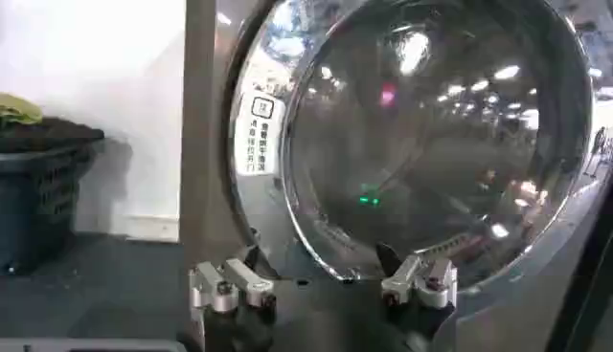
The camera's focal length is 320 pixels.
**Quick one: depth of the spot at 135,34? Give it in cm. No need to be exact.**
98 centimeters

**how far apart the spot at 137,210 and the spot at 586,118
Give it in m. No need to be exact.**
1.26 meters

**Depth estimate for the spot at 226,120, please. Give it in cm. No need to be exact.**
41 centimeters

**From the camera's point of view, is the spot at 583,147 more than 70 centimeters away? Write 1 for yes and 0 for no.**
0

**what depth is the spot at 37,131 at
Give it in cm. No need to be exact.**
83 centimeters

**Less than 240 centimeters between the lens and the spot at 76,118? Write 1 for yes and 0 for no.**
1

